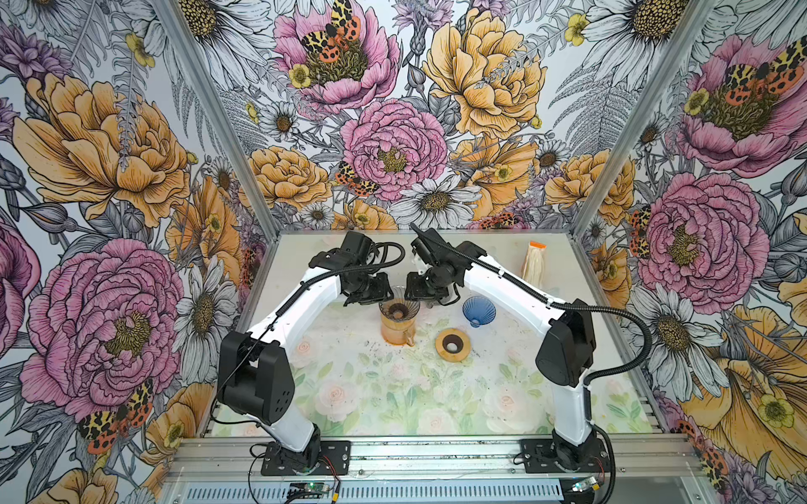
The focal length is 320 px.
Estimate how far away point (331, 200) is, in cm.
116.8
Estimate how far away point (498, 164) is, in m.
1.061
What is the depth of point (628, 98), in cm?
89.6
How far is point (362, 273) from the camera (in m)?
0.726
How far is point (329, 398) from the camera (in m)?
0.844
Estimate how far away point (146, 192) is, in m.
0.678
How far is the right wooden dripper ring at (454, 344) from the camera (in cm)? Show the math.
Real span ≈ 9.8 cm
Edge pixels: (441, 332), (466, 357)
Apparent span = √((466 − 441)² + (357 − 332)²) = 35 px
Depth = focal length × real span ÷ apparent span = 320 × 9.8 ÷ 35 = 89.6 cm
